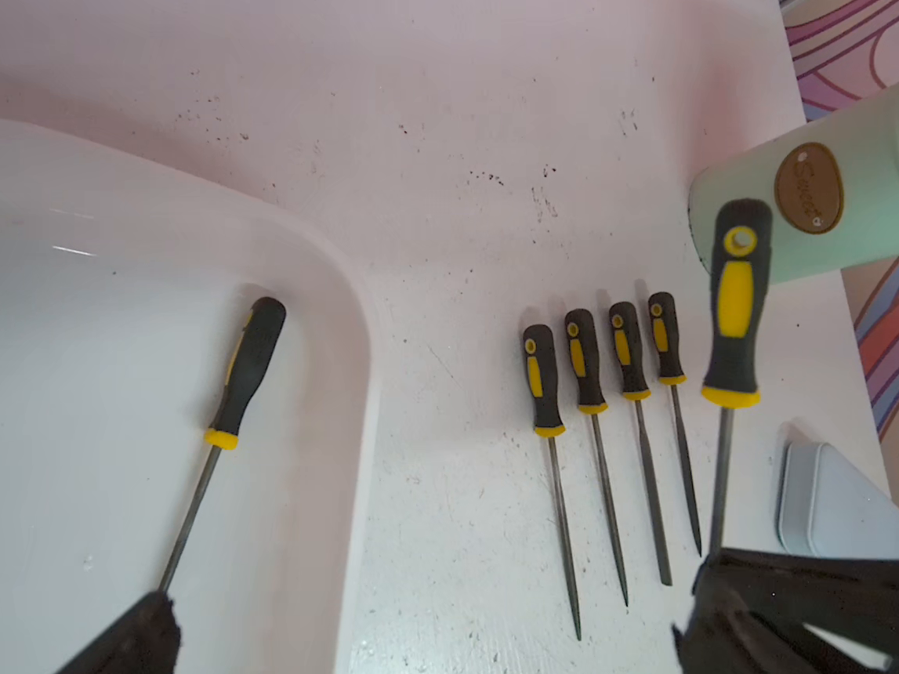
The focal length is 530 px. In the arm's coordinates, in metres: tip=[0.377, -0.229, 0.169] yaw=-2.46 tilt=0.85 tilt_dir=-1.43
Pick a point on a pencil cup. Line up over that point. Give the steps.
Pencil cup: pixel (857, 179)
Spot straight below the gripper: (244, 530)
Gap right in the image ~ 0.335 m
Gap up in the image ~ 0.189 m
Image right, in the arm's axes = (cos(yaw), sin(yaw)) = (cos(-2.46), sin(-2.46)) = (-0.777, -0.630)
Image up, in the arm's axes = (-sin(yaw), cos(yaw)) = (0.630, -0.777)
Move = gap right * image right + gap up * image up = 0.335 * (-0.777, -0.630) + 0.189 * (0.630, -0.777) = (-0.141, -0.358) m
Goal = tip + move = (0.377, -0.229) + (-0.141, -0.358) = (0.236, -0.587) m
Length of the move = sqrt((-0.141)**2 + (-0.358)**2) = 0.385 m
Lined up before the move (within 0.02 m)? 0.385 >= 0.02, so no
